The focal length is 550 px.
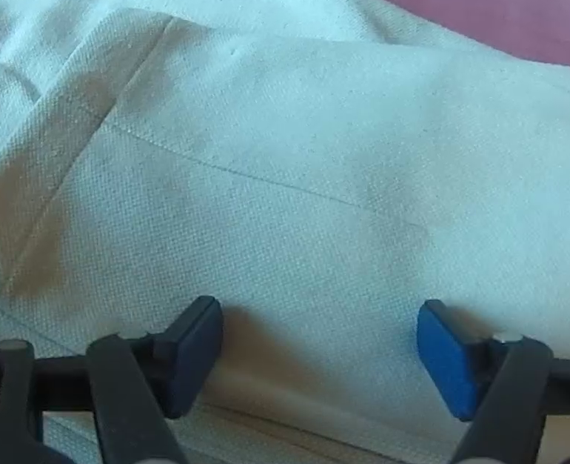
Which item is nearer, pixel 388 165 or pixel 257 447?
pixel 257 447

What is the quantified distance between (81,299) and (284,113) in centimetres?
9.7

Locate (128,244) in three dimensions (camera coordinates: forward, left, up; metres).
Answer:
(0.167, 0.049, -0.004)

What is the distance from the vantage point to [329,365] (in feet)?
0.496

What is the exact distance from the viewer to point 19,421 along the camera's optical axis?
0.218 feet

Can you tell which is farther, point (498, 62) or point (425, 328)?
point (498, 62)

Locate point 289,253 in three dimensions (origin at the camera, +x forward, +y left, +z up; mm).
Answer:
(169, -1, -7)

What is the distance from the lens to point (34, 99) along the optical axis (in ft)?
0.671

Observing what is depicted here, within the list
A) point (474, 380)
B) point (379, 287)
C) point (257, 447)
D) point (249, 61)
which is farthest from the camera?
point (249, 61)

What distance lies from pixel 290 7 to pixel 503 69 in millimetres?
101

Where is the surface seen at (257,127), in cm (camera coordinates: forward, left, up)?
(19.4, 1.0, 3.7)

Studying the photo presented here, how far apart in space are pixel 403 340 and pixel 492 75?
0.124 metres

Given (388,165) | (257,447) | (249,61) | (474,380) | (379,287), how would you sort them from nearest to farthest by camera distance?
1. (474,380)
2. (257,447)
3. (379,287)
4. (388,165)
5. (249,61)

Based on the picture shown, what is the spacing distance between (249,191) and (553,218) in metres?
0.105

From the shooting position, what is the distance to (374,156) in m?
0.189

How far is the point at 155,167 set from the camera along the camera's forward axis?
18.3 centimetres

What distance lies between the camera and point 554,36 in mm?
258

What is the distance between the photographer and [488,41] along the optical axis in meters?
0.251

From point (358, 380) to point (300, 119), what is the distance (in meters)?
0.096

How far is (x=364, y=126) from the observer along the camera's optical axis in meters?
0.196

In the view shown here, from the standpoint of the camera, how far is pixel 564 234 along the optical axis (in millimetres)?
173

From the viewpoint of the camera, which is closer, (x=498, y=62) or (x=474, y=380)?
(x=474, y=380)

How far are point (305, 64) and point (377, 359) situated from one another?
4.70 inches
